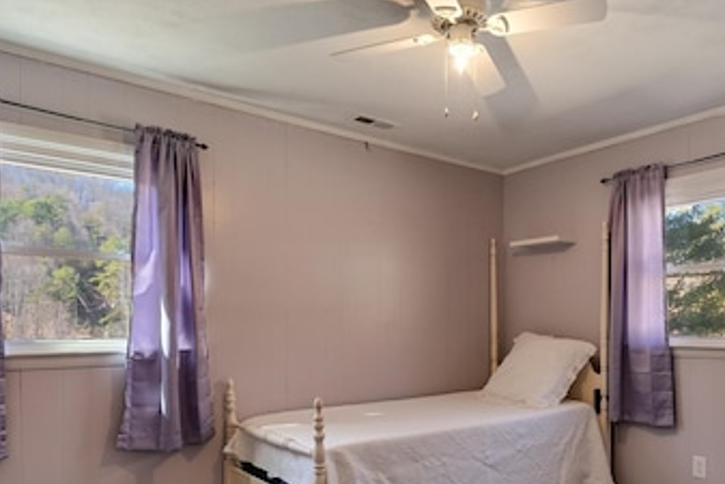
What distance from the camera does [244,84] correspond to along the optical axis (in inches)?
128

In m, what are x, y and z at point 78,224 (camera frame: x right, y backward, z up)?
(-1.30, -3.06, 0.05)

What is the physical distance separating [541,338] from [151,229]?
2.47 meters

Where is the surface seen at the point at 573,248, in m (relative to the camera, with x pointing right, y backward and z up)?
(1.49, -3.91, -0.05)

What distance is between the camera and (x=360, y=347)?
3.76 metres

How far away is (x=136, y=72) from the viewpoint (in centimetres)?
320

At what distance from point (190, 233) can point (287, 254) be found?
2.00 ft

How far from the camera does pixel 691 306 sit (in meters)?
3.14

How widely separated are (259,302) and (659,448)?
8.35 feet

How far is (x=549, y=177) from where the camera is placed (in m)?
4.18

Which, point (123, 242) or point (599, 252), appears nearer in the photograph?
point (123, 242)

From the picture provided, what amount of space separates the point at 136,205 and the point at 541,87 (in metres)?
2.08

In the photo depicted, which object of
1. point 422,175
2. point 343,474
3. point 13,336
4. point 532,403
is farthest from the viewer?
point 422,175

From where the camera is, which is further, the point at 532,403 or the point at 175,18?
the point at 532,403

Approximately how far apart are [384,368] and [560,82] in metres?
2.07

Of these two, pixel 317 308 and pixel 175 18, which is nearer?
pixel 175 18

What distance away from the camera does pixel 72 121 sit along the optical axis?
3.06 m

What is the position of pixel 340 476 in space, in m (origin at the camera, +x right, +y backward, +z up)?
(-0.08, -2.39, -0.99)

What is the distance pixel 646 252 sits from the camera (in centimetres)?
329

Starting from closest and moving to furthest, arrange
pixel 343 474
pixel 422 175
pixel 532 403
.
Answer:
pixel 343 474
pixel 532 403
pixel 422 175

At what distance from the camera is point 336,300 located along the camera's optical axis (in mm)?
3709

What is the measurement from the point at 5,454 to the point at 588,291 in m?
3.27

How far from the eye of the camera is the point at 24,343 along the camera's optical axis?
2.86 meters
